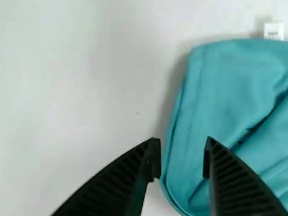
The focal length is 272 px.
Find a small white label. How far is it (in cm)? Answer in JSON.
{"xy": [274, 31], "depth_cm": 20.8}
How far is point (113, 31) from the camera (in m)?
0.239
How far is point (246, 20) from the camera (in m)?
0.213
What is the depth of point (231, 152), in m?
0.117
